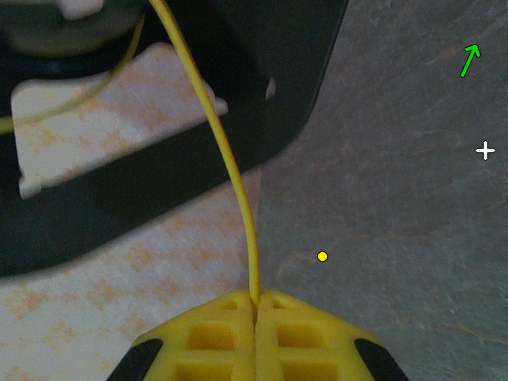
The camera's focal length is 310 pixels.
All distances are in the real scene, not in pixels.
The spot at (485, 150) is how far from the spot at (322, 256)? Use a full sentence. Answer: The distance separating the spot at (322, 256) and the spot at (485, 150) is roughly 0.259 m.
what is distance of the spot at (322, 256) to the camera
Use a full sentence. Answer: Relative to the camera, the spot at (322, 256) sits at a depth of 0.475 m.
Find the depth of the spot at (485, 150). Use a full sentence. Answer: From the look of it, the spot at (485, 150) is 0.291 m from the camera.
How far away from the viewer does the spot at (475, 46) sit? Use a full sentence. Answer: From the lens, the spot at (475, 46) is about 0.306 m away.
